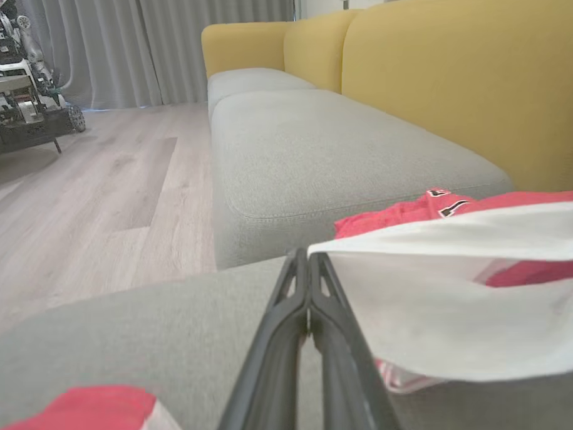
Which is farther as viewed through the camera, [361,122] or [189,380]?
[361,122]

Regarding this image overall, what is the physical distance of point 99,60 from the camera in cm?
305.7

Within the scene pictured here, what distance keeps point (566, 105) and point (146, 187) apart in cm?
146.6

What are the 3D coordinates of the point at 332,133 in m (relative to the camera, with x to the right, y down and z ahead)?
(0.105, -0.182, 0.693)

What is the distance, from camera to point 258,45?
7.936 feet

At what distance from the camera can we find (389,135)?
2.226 feet

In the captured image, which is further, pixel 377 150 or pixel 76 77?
pixel 76 77

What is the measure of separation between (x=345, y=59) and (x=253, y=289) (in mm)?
1343

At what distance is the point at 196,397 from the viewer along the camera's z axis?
0.602ft

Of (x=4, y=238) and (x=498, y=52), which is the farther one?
(x=4, y=238)

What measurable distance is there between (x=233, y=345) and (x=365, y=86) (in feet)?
3.923

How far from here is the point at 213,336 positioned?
0.741 ft

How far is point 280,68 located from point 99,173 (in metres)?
1.575

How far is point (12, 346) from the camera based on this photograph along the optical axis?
0.816ft

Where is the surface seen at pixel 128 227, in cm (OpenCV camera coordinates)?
(-56.7, 4.7, 112.8)

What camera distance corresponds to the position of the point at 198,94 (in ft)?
11.047

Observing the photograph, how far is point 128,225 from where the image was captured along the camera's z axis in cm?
113.6

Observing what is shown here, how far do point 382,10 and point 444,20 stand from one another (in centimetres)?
43.4

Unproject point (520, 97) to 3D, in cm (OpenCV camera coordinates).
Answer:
(44.8, -22.6, 55.8)

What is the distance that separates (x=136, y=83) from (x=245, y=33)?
4.767 ft

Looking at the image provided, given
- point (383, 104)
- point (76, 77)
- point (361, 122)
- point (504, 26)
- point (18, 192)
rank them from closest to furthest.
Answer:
point (504, 26) → point (361, 122) → point (383, 104) → point (18, 192) → point (76, 77)

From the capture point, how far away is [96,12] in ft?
9.456

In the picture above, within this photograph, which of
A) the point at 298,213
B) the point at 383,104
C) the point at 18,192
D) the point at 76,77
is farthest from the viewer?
the point at 76,77
